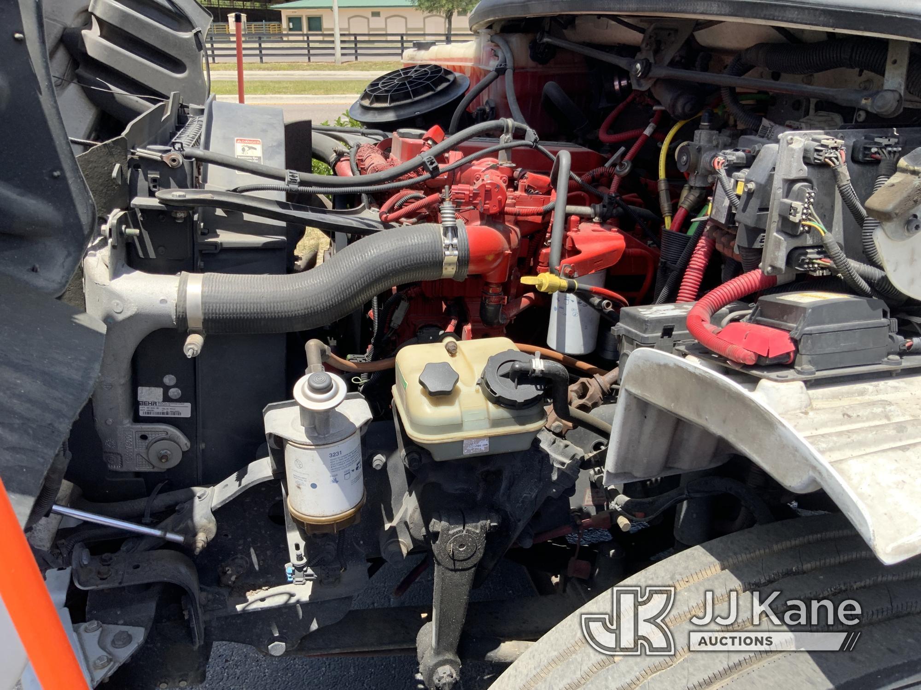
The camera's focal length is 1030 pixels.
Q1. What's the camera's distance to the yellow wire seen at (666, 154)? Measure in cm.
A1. 192.5cm

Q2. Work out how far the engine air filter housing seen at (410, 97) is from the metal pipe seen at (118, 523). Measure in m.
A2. 1.472m

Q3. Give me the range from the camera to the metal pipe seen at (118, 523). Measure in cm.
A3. 152.6cm

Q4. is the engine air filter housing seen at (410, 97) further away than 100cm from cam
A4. yes

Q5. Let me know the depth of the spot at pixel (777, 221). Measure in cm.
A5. 140.3cm

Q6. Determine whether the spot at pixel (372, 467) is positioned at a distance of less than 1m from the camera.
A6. no

